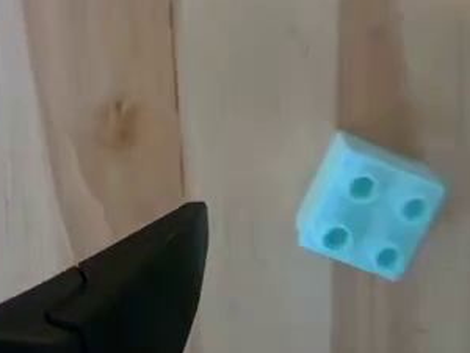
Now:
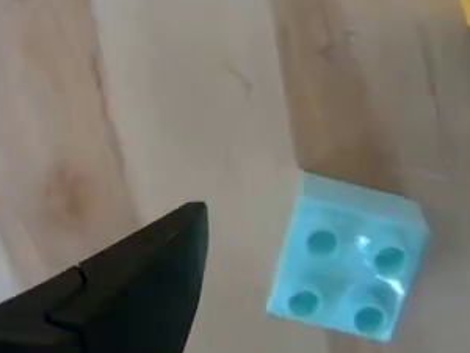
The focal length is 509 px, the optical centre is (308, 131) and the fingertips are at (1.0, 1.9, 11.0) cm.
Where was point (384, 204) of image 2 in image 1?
[410, 164]
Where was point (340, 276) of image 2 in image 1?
[369, 220]
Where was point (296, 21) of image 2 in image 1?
out of view
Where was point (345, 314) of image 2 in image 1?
[369, 252]
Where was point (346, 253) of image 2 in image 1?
[379, 201]
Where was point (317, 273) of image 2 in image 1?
[350, 215]
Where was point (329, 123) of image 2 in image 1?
[369, 90]
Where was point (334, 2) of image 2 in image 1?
out of view
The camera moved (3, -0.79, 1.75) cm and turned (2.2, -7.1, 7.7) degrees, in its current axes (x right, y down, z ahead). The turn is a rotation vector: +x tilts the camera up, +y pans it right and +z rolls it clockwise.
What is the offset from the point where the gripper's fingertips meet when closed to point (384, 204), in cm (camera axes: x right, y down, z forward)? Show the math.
Same point in image 1: (410, 164)
Lens distortion: small
Without the rotation = (410, 164) rotated by (-2.2, 7.1, -7.7) degrees = (483, 166)
Disparity in x = 483 - 384 = 99 px
Pixels from centre = 483 - 308 = 175 px
Depth = (focal length · move right - pixels from centre · move ahead) / disparity = (509 · 3 - 175 · 1.75) / 99 = (1527 - 306.25) / 99 = 1220.75 / 99 = 12.3 cm
Right of the camera = (x - centre x) · depth / focal length = (384 - 308) · 12.3 / 509 = 1.8 cm
Down from the camera = (y - centre y) · depth / focal length = (204 - 131) · 12.3 / 509 = 1.8 cm
Offset = (right, down, depth) - fingertips = (1.8, 1.8, 12.3) - (1.0, 1.9, 11.0) = (0.8, -0.1, 1.3) cm
If I closed now, would that point be between the fingertips? maybe
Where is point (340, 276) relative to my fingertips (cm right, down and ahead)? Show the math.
Same point in image 1: (369, 220)
Lens distortion: small
Without the rotation = (369, 220) rotated by (-2.2, 7.1, -7.7) degrees = (448, 229)
Disparity in x = 448 - 340 = 108 px
Pixels from centre = 448 - 308 = 140 px
Depth = (focal length · move right - pixels from centre · move ahead) / disparity = (509 · 3 - 140 · 1.75) / 108 = (1527 - 245) / 108 = 1282 / 108 = 11.9 cm
Right of the camera = (x - centre x) · depth / focal length = (340 - 308) · 11.9 / 509 = 0.7 cm
Down from the camera = (y - centre y) · depth / focal length = (276 - 131) · 11.9 / 509 = 3.4 cm
Offset = (right, down, depth) - fingertips = (0.7, 3.4, 11.9) - (1.0, 1.9, 11.0) = (-0.3, 1.5, 0.9) cm
If I closed now, would that point be between the fingertips? maybe
